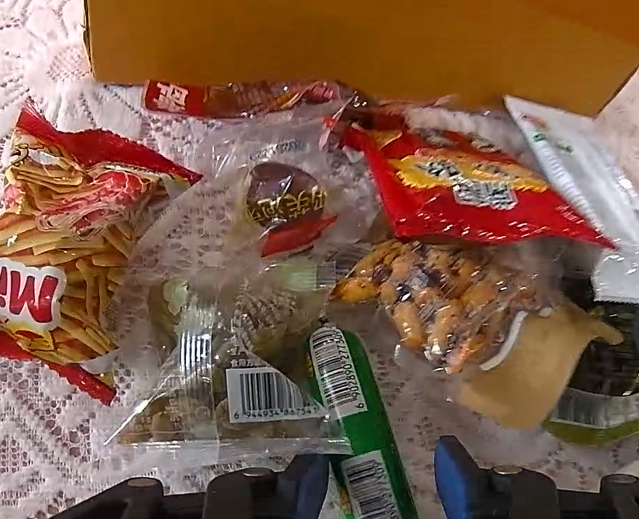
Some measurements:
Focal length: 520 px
**Give the pixel coordinates of the Mimi stick bag.**
(51, 250)

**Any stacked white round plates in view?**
Nope.

**Estimate the camera's range to the spot at (422, 27).**
229 mm.

**How much distance separates the camera from the spot at (205, 26)?**
218 mm.

**How far from the camera would you say the small red pack seen at (240, 100) is?**
216 mm.

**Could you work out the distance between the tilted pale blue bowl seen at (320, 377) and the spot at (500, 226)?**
I can't see the tilted pale blue bowl here.

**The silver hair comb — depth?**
The camera can't see the silver hair comb from here.

**Locate a nut packet and estimate the distance from the camera (mm).**
(449, 299), 178 mm

